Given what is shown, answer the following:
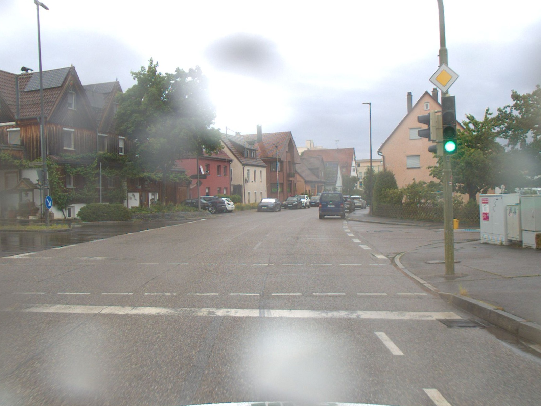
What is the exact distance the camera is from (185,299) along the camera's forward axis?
27.9ft

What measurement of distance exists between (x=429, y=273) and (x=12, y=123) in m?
32.3

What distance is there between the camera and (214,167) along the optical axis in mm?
59027

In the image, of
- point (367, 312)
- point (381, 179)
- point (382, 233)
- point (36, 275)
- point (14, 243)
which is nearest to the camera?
point (367, 312)

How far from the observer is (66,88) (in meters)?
36.6

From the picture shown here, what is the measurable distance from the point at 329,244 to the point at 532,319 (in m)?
13.0

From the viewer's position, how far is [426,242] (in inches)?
808

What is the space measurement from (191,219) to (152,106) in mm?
7866

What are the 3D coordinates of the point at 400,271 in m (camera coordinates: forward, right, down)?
(12.16, 2.88, 1.45)

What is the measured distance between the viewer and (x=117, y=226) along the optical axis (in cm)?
3423

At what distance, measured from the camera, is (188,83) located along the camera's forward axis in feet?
124

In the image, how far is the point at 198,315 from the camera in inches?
287

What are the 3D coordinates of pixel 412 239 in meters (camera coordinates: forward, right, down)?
(21.30, 5.52, 1.37)

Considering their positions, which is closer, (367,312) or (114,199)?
(367,312)

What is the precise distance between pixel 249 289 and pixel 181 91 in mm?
31400

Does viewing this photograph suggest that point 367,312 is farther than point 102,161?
No

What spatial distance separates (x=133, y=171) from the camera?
126ft

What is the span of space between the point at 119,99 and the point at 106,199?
7277 mm

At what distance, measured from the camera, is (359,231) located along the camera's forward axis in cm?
2568

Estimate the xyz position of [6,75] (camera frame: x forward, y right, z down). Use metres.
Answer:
(37.27, -18.14, -8.30)

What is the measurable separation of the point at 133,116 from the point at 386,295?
31319 mm

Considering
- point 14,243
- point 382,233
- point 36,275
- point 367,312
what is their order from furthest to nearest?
point 14,243 > point 382,233 > point 36,275 > point 367,312
